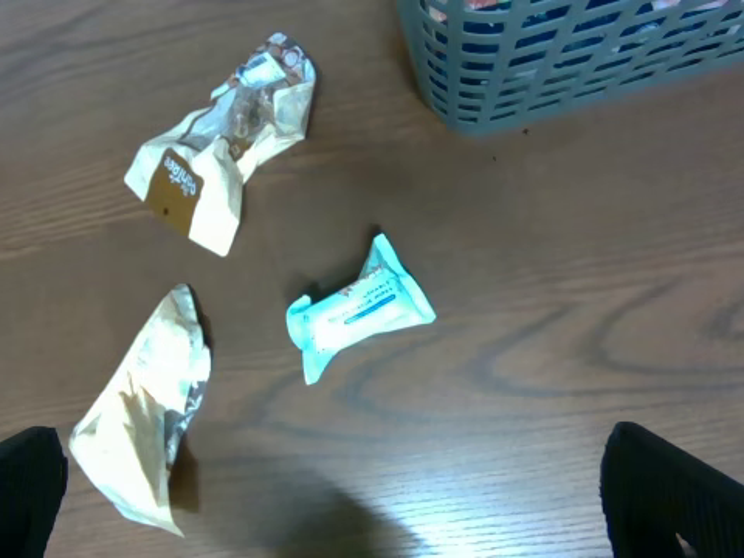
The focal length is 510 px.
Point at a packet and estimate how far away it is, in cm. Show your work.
Position in the image: (382, 304)
Edge pixels: (291, 338), (409, 275)
Size in the image = √((409 − 291)² + (338 − 275)²) = 134 px
Actual size ≈ 11.4 cm
Depth = focal length × actual size / size in the image = 510 × 11.4 / 134 = 43.4 cm
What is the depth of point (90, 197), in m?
0.54
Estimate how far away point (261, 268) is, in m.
0.49
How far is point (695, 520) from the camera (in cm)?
6.7
